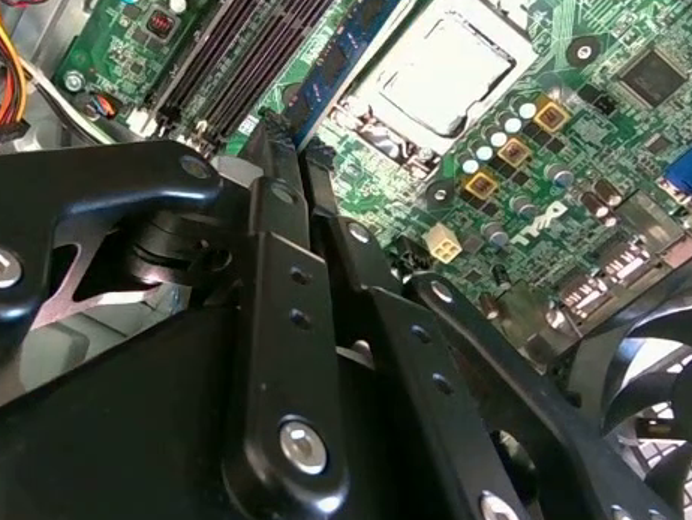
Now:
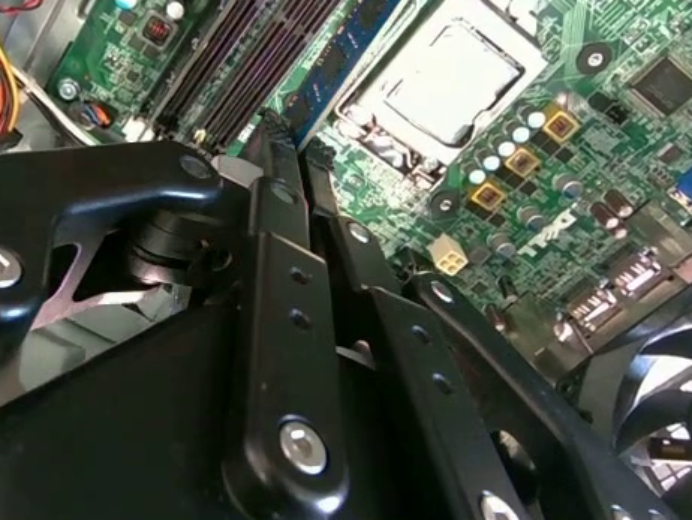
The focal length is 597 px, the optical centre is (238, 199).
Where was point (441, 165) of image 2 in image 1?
[435, 155]
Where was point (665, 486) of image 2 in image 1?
[651, 464]
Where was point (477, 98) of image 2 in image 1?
[469, 89]
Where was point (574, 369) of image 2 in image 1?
[564, 352]
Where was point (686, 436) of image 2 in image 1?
[671, 416]
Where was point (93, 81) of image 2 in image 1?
[98, 73]
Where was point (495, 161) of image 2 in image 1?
[487, 151]
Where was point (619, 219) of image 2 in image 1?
[609, 208]
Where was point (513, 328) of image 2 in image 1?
[506, 316]
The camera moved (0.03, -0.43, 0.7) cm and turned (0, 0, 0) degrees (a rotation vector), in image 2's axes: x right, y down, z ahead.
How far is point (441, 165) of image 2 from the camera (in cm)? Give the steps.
Match in image 1: (435, 155)
Lens distortion: small
Without the rotation = (435, 155) rotated by (0, 0, 0) degrees = (435, 155)
Parallax in y = 155 - 165 = -10 px
Pixels from centre = 155 - 199 = -44 px
Depth = (focal length * move down - pixels from centre * move ahead) / parallax = (597 * (-0.43) - (-44) * 0.7) / (-10) = (-256.71 - (-30.8)) / (-10) = -225.91 / (-10) = 22.6 cm
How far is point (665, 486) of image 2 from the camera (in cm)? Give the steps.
Match in image 1: (651, 464)
Lens distortion: too large to triangulate
Depth by eye ~ 18.2 cm
